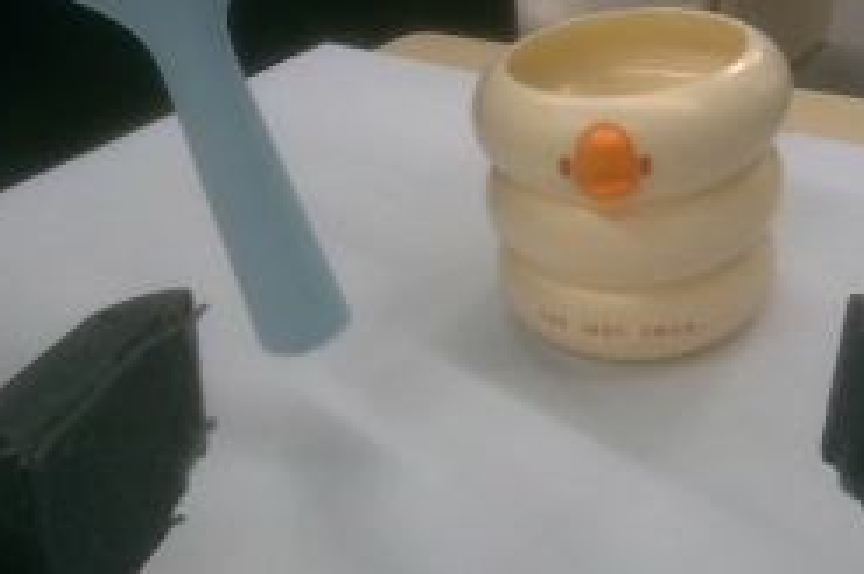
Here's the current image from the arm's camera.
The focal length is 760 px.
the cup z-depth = 0.218 metres
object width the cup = 0.095 metres
